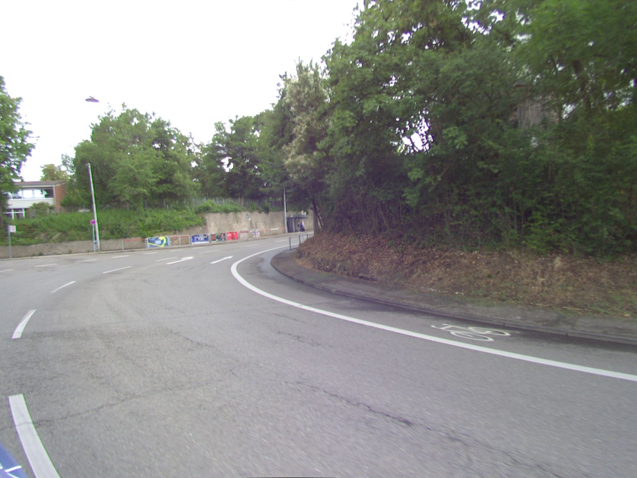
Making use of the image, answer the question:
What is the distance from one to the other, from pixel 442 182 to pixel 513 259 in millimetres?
2984

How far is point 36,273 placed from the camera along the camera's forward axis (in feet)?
50.5

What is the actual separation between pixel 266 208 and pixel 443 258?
4787 cm

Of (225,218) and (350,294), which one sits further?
(225,218)

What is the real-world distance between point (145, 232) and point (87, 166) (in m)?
10.7

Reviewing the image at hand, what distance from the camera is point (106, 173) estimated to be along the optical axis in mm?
43596

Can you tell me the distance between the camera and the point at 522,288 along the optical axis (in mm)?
9159

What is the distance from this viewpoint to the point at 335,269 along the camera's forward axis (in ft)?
47.9

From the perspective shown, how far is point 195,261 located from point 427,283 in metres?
14.7

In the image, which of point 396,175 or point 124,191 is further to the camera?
point 124,191

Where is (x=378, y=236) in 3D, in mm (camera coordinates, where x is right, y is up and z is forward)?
(2130, 89, 14311)

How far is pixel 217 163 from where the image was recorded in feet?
174

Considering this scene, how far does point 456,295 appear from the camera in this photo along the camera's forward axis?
963 cm

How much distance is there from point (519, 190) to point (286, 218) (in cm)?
5361

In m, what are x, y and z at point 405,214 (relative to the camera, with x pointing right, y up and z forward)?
(3.07, 0.85, 14.37)

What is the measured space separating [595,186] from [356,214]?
27.7ft

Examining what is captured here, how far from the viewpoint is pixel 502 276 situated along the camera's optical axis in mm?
9726

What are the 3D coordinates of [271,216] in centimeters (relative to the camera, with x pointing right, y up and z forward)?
(-713, 322, 5940)

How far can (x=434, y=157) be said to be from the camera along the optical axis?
36.3ft

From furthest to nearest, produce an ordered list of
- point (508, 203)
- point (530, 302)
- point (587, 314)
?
point (508, 203)
point (530, 302)
point (587, 314)

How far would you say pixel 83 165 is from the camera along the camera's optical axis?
1661 inches

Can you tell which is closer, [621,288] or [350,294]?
[621,288]

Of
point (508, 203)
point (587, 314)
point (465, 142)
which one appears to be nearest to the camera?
point (587, 314)
